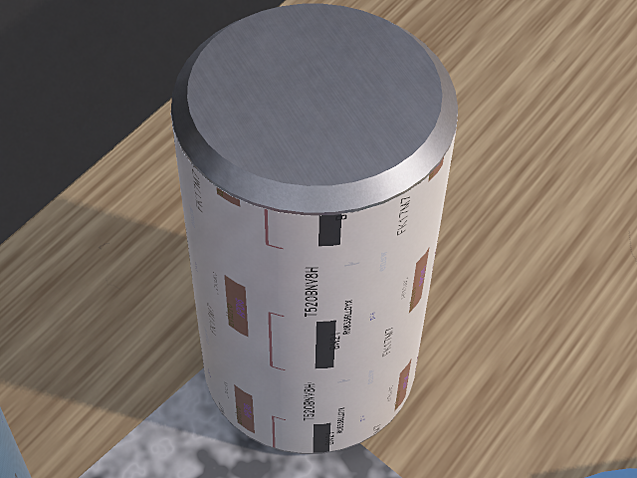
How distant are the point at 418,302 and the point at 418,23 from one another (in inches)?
7.42

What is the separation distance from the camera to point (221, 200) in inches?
9.54

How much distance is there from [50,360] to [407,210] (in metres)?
0.153

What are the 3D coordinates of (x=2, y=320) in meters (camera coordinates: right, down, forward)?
(-0.102, 0.026, 0.357)

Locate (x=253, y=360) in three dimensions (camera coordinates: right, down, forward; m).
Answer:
(-0.017, 0.032, 0.290)

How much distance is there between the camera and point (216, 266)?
0.266m

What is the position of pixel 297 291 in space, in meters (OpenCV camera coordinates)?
(-0.005, 0.012, 0.258)

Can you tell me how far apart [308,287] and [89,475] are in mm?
111

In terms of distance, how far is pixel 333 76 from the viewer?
0.832 ft

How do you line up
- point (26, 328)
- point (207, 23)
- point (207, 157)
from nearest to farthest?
1. point (207, 157)
2. point (26, 328)
3. point (207, 23)

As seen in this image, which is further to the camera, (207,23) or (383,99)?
(207,23)

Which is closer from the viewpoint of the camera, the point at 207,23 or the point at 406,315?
the point at 406,315

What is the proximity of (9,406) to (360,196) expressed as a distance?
0.518 feet

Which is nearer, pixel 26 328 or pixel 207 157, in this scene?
pixel 207 157

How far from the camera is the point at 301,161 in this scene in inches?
9.36

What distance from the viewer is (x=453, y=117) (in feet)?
0.823

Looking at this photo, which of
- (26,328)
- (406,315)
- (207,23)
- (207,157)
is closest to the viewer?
(207,157)

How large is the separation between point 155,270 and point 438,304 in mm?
95

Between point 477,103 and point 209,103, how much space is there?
192 millimetres

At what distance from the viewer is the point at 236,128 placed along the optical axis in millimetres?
243

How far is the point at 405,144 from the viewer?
0.791ft

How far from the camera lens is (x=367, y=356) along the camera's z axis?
28.7 cm

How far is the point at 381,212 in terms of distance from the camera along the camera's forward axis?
240mm
